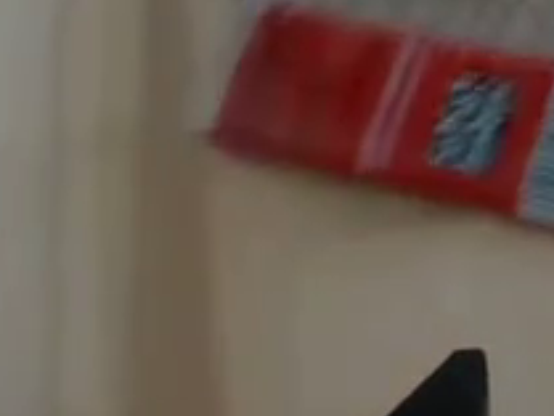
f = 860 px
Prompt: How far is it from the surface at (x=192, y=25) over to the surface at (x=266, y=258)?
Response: 74 mm

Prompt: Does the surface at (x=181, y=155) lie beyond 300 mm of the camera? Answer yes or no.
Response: No

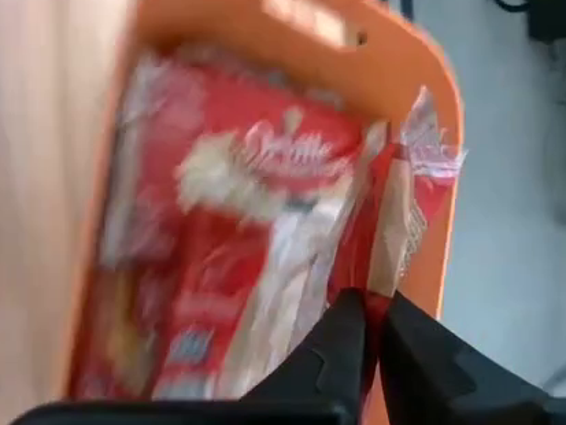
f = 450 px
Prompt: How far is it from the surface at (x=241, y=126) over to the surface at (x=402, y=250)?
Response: 164 mm

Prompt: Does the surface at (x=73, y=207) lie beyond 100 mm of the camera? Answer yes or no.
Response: Yes

